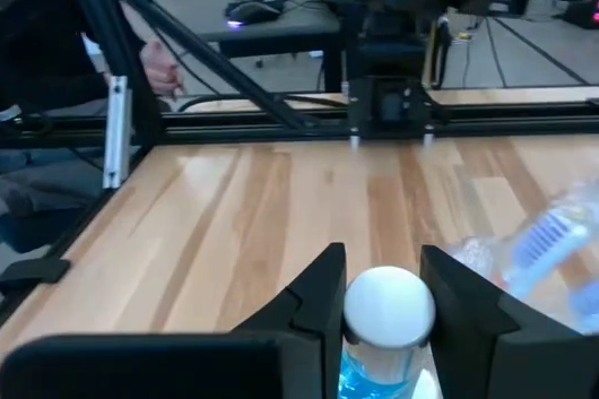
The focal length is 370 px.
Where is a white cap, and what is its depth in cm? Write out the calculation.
Position in the image: (389, 308)
Edge pixels: (389, 267), (389, 348)
Apparent size = 348 - 267 = 81 px
Actual size ≈ 1.9 cm
Depth = focal length × actual size / apparent size = 370 × 1.9 / 81 = 8.7 cm
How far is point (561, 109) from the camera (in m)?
0.566
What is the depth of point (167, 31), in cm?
45.1
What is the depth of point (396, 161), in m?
0.492
